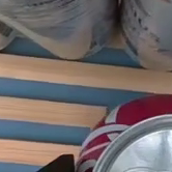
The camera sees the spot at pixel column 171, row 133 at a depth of ninety-five millimetres.
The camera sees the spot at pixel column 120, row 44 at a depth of two hundred nine millimetres.
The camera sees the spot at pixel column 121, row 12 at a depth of one hundred forty-nine millimetres.
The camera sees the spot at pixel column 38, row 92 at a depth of two hundred nineteen millimetres.
